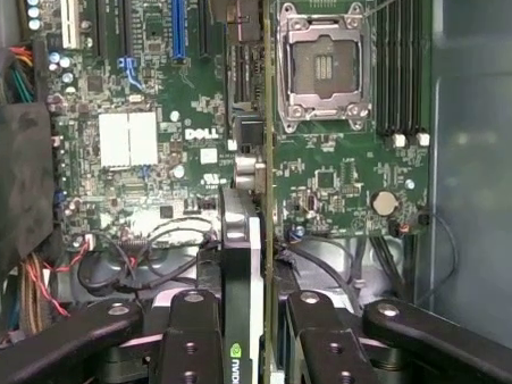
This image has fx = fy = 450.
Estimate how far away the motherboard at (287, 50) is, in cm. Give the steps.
Real size: about 31.0 cm
Edges: (36, 62), (429, 44)
Size in the image = sqrt((429 - 36)^2 + (62 - 44)^2) = 393 px
Distance from the camera = focal length * real size / size in the image = 450 * 31.0 / 393 = 35.5 cm
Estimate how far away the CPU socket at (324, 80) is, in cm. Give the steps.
Real size: about 8.3 cm
Edges: (324, 15), (324, 119)
Size in the image = 119 - 15 = 104 px
Distance from the camera = focal length * real size / size in the image = 450 * 8.3 / 104 = 35.9 cm
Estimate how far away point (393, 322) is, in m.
0.09
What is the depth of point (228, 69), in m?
0.35
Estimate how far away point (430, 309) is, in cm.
38.1
